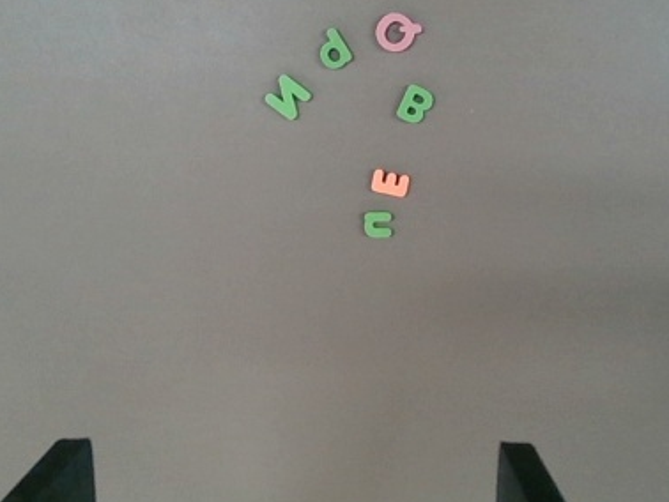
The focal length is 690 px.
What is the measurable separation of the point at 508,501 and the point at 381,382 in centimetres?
53.0

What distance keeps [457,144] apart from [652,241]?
20.0 centimetres

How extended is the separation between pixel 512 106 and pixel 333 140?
0.161 meters

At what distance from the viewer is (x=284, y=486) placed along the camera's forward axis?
698 millimetres

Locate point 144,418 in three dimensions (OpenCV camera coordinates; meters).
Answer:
(-0.189, 0.166, 0.690)

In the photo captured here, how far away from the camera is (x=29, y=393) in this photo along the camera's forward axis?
2.265ft

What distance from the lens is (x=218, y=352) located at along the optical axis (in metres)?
0.669

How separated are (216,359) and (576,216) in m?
0.364

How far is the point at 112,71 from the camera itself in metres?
0.612

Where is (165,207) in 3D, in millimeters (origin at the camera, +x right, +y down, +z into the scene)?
(-157, -41, 639)

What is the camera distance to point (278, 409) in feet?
2.229

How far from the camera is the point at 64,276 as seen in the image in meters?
0.659

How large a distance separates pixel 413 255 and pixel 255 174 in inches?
6.42

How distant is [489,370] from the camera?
658 millimetres

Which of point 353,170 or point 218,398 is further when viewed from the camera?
point 218,398

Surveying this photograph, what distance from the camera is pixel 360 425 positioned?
67.9cm

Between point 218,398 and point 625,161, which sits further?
point 218,398

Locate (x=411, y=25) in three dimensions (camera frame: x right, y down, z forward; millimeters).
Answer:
(66, -195, 583)

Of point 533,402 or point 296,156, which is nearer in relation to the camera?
point 296,156

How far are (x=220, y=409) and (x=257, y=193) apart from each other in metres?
0.219

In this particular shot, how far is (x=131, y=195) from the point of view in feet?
2.092
